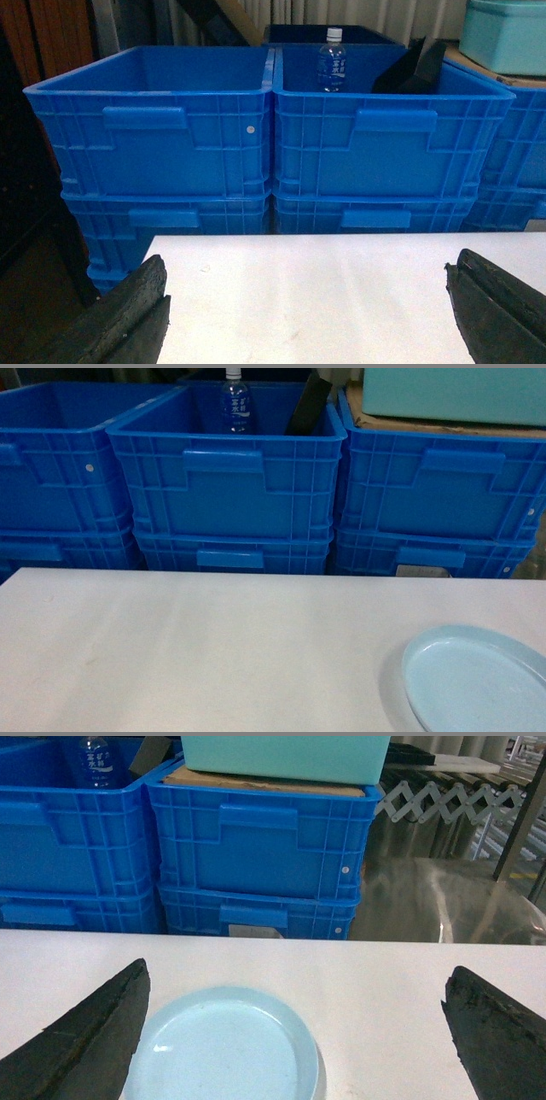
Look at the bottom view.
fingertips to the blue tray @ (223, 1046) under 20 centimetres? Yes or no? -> No
